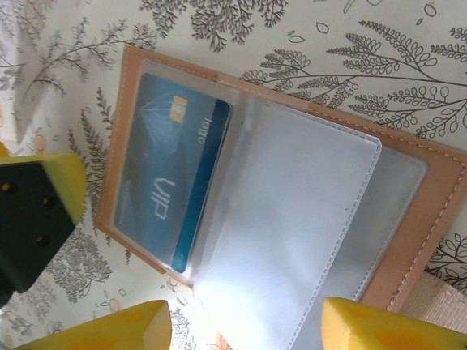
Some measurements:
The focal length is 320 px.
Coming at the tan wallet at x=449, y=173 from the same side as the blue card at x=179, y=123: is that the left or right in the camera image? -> Left
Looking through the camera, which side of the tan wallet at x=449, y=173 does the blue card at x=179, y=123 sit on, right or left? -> Left
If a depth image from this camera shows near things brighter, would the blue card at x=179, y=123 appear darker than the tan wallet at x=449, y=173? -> Yes
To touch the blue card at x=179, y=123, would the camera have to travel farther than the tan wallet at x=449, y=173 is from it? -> Yes
